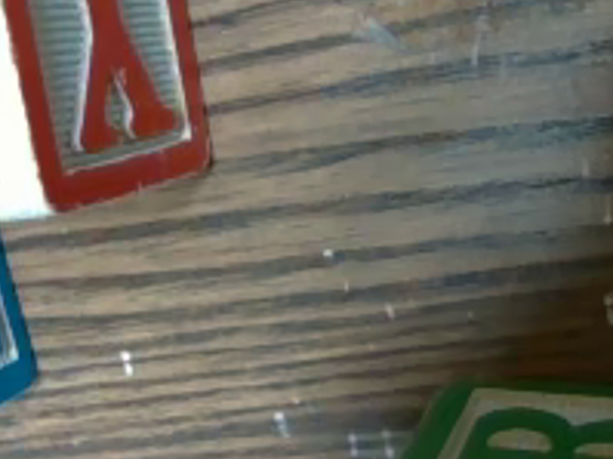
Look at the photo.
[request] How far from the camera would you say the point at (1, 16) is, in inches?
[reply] 3.5 in.
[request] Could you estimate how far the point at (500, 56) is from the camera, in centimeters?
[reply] 10.2 cm.
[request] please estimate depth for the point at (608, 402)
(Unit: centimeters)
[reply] 9.9 cm.
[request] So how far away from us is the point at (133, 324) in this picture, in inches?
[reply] 4.9 in.
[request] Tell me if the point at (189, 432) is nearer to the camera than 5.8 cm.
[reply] No.
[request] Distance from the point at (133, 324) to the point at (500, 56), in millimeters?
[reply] 55 mm.
